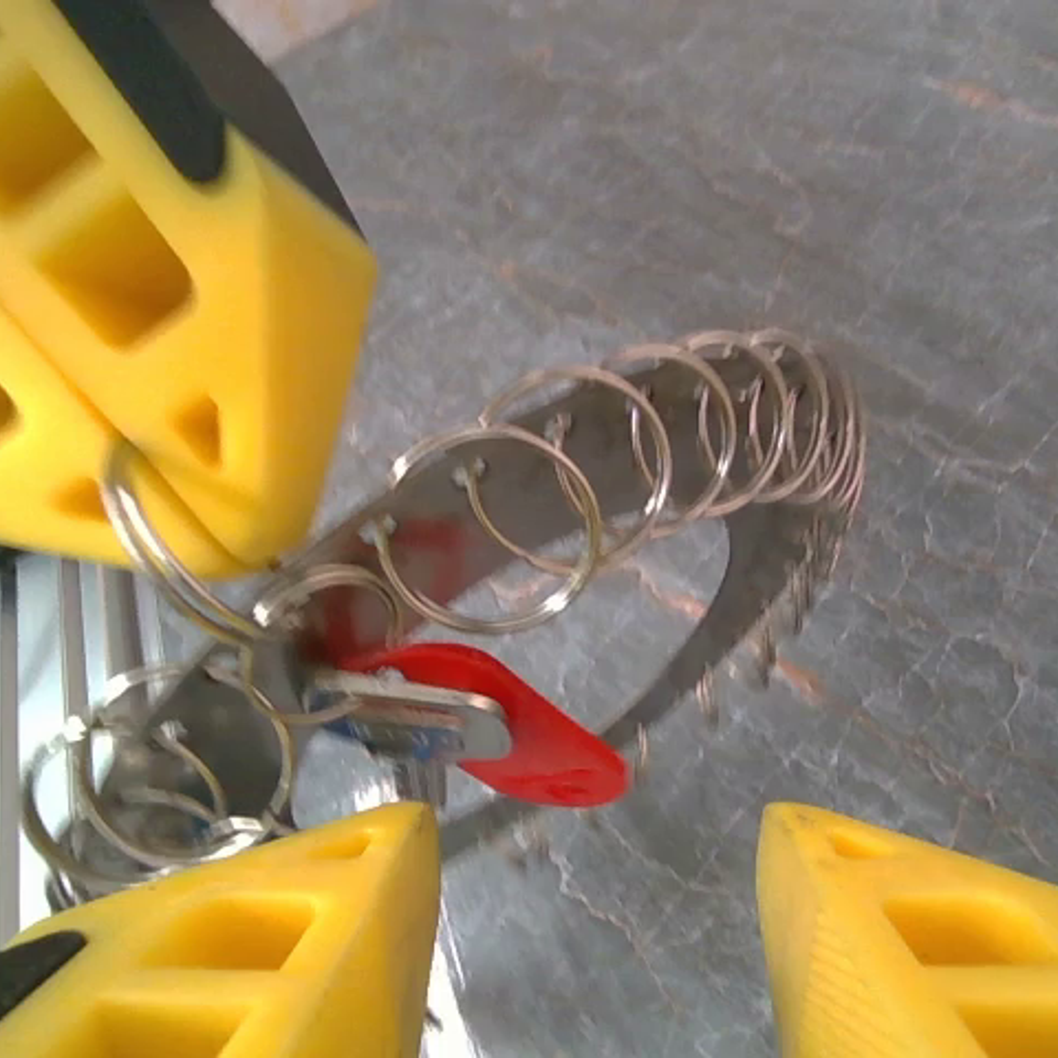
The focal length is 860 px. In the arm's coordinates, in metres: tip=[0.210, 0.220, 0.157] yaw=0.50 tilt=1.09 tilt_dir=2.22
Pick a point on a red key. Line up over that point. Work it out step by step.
Red key: pixel (523, 750)
Spot straight below the gripper: (765, 1000)
Error right in the image ≈ -0.014 m
Error up in the image ≈ 0.017 m
Image right, in the arm's axes = (cos(yaw), sin(yaw)) = (cos(0.50), sin(0.50)) = (0.878, 0.479)
Image up, in the arm's axes = (-sin(yaw), cos(yaw)) = (-0.479, 0.878)
Move = error right * image right + error up * image up = -0.014 * (0.878, 0.479) + 0.017 * (-0.479, 0.878) = (-0.020, 0.008) m
New position = tip + move = (0.210, 0.220) + (-0.020, 0.008) = (0.190, 0.228) m
Distance to move = sqrt((-0.020)^2 + 0.008^2) = 0.022 m
Lined up to begin with (within 0.02 m)? 0.022 >= 0.02, so no
